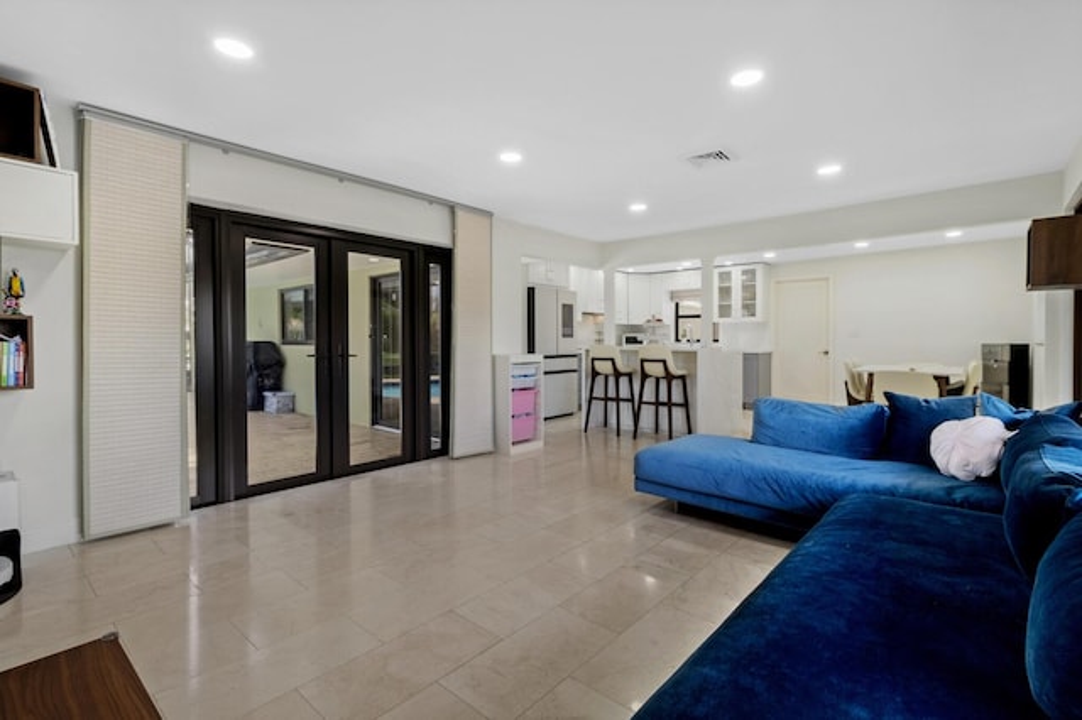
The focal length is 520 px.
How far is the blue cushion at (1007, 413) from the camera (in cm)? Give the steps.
Edge pixels: (976, 397), (1029, 418)
Actual size ≈ 31.1 cm
Apparent size = sqrt((1029 - 976)^2 + (418 - 397)^2) = 57 px
Distance from the camera = focal length * actual size / apparent size = 520 * 31.1 / 57 = 283.7 cm
